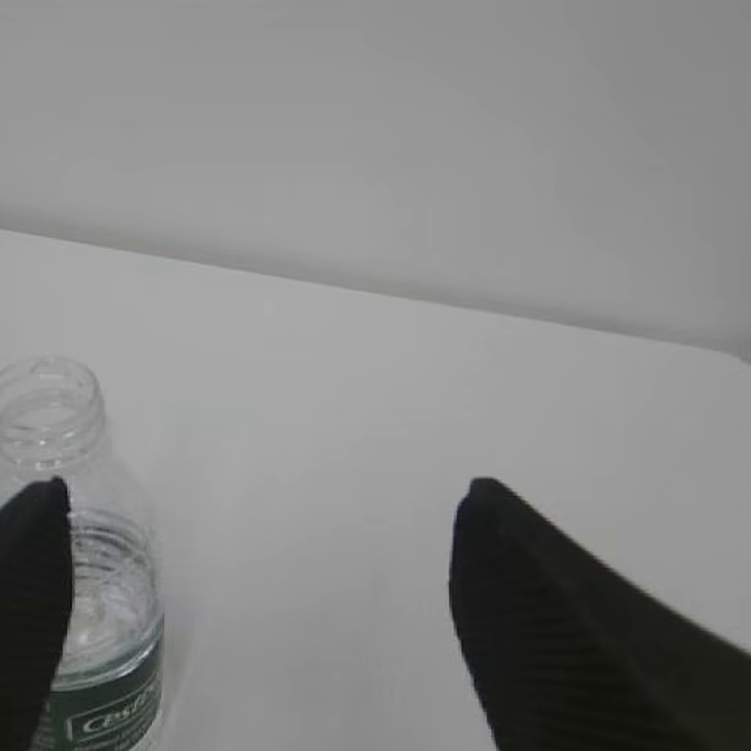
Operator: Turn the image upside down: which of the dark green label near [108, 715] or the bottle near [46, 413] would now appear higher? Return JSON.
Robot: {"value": "the dark green label"}
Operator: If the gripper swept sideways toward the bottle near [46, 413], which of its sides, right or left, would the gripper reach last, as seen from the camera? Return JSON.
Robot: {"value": "left"}
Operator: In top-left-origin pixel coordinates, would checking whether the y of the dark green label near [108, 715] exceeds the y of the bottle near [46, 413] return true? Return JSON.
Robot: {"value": "yes"}
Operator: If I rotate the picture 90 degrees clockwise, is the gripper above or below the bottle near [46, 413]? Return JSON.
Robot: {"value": "below"}
